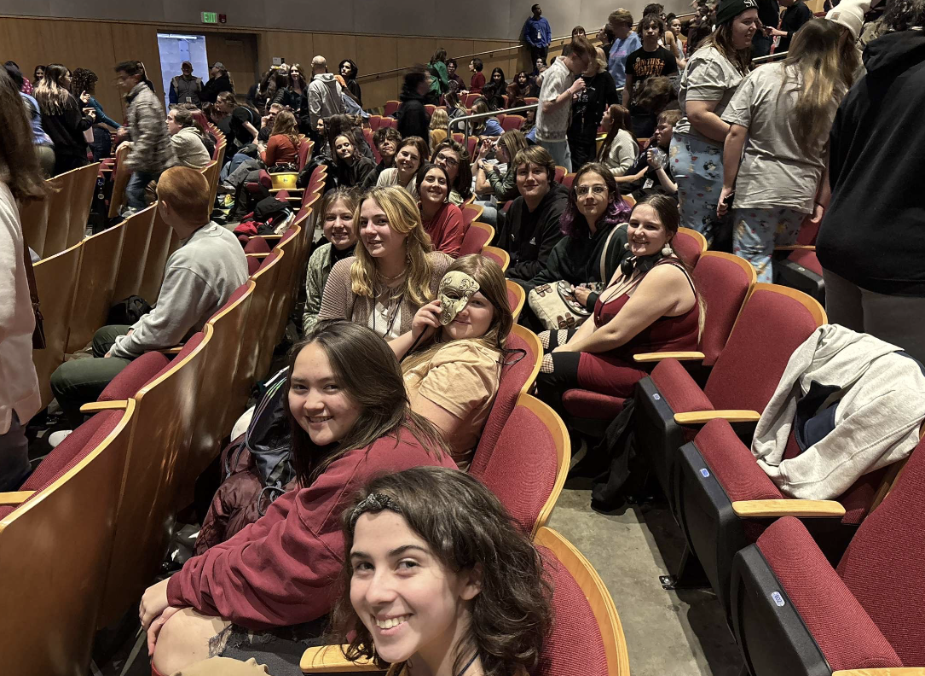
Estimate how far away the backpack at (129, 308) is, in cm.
325.8
